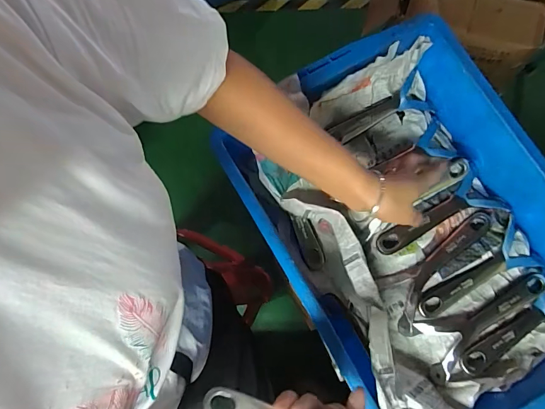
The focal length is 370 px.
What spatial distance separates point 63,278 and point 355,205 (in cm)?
30.0

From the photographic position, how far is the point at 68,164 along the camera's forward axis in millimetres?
201

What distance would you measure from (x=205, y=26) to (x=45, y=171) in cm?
17.7

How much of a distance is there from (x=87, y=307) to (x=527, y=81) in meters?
1.409

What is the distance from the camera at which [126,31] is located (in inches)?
9.82

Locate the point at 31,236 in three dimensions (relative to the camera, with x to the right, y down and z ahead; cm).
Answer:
(-11.7, 1.6, 18.3)

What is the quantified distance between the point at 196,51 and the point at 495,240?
17.74 inches

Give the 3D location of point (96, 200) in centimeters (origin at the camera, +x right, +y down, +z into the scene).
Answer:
(-10.1, -0.2, 21.5)

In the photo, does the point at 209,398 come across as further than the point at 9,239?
Yes

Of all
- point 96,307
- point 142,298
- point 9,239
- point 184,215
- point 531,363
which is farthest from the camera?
point 184,215

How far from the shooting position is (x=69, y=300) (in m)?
0.203

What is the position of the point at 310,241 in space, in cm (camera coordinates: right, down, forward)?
(5.6, 5.5, 52.9)

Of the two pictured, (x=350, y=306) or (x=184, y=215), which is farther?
(x=184, y=215)

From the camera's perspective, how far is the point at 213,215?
1.192 meters

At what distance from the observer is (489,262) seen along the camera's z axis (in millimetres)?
481

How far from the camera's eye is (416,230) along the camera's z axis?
1.655 feet

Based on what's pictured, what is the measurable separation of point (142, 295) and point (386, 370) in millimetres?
318

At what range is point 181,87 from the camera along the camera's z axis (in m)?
0.301

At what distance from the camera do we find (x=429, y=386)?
1.465 ft

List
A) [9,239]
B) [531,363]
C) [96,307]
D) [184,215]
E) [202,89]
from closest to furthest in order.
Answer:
[9,239] → [96,307] → [202,89] → [531,363] → [184,215]

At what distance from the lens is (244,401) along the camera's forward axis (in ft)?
1.053

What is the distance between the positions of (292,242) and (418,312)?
20.0cm

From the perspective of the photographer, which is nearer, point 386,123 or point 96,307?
point 96,307
